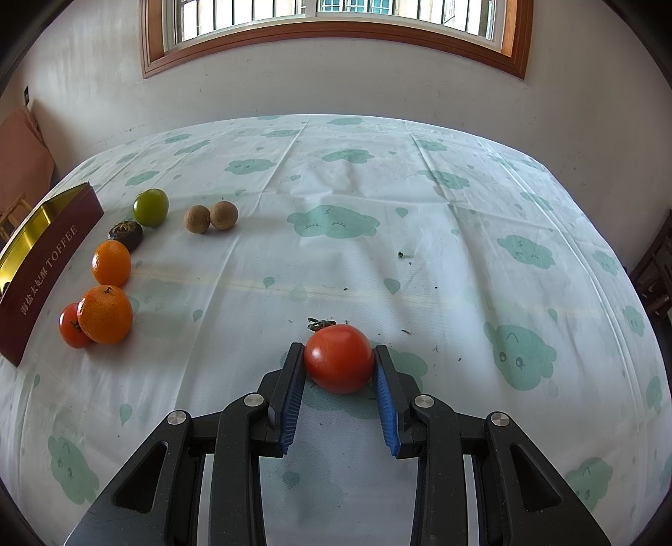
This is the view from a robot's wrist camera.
Would it be wrong to deny that the small dark fruit at (125, 234) is to the left of the red tomato at (337, 357), from the camera's perspective?
A) yes B) no
A) yes
In standard pixel coordinates, does the red tomato at (337, 357) have a smaller x-coordinate than the green fruit at (150, 206)?
A) no B) yes
A) no
Zoomed in at the bottom of this image and scrolling up, which of the red tomato at (337, 357) or the green fruit at (150, 206) comes into view first?
A) the green fruit B) the red tomato
B) the red tomato
Does hugging the right side of the frame give more or less clearance from the green fruit at (150, 206) than hugging the left side?
A) less B) more
B) more
